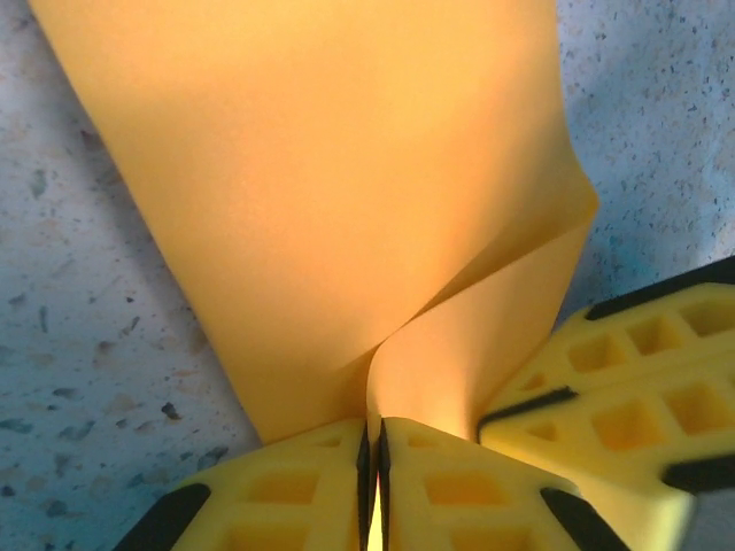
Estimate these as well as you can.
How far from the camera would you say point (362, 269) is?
Maybe 87 millimetres.

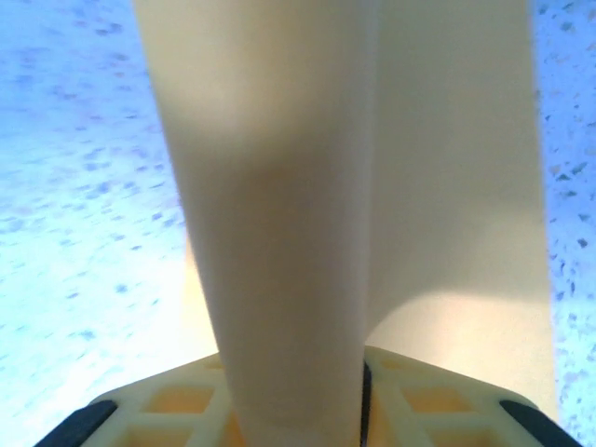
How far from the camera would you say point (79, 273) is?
Maybe 125 millimetres.

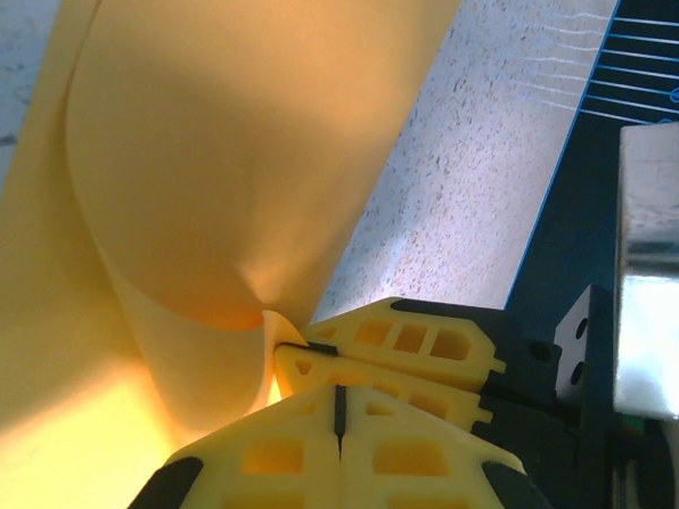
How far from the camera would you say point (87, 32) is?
Maybe 63 millimetres.

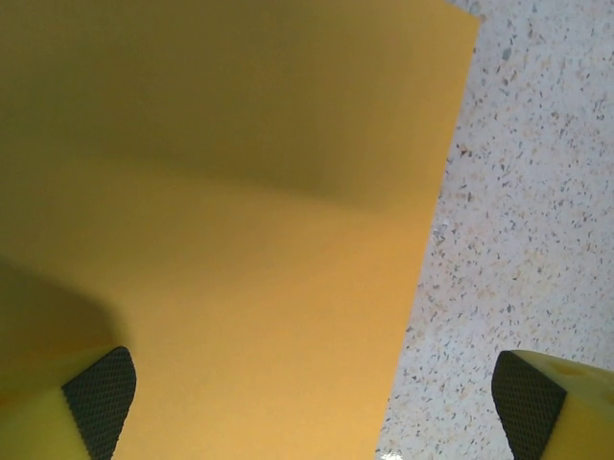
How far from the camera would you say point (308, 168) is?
Maybe 111 millimetres.

